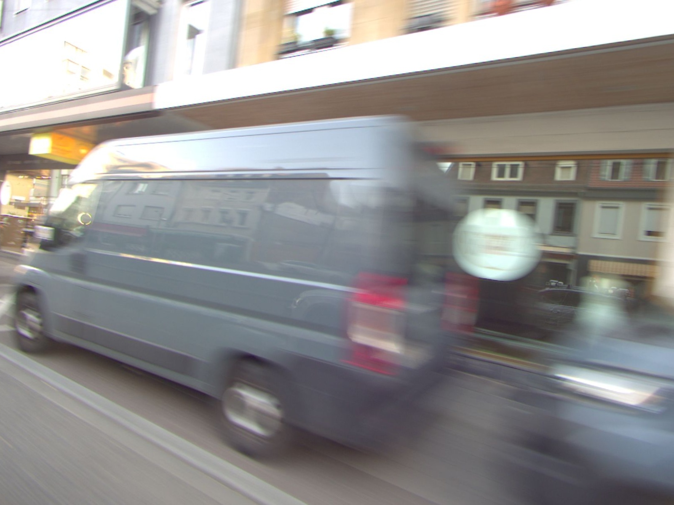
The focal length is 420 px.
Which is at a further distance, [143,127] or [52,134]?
[52,134]

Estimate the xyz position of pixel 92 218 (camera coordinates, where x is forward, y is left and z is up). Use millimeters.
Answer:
(4185, 2394, 324)

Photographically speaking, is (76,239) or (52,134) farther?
(52,134)

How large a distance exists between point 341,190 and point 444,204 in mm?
1276

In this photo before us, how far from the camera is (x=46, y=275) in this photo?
15.2 ft

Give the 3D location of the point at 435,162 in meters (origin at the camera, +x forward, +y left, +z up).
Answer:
(3.38, -0.81, 0.71)

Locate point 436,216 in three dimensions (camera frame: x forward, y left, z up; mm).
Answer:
(3428, -830, 283)

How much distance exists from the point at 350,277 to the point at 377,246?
0.26m

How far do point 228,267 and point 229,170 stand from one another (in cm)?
74

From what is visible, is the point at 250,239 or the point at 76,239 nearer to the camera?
the point at 250,239

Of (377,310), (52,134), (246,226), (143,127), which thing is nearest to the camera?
(377,310)

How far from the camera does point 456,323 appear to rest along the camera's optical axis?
13.3 ft

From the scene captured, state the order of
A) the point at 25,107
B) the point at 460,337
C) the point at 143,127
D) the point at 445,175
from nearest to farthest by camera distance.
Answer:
the point at 445,175, the point at 460,337, the point at 143,127, the point at 25,107

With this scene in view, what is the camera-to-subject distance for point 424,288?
3198mm

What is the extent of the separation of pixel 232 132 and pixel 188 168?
0.51m

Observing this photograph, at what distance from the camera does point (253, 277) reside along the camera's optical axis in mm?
3017

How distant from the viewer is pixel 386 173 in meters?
2.57

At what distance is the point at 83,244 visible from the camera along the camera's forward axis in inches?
167

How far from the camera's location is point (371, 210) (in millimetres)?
2571

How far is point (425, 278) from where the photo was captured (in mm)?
3191

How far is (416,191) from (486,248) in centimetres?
355

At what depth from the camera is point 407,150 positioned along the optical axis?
285cm

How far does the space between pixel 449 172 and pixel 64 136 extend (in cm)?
1057
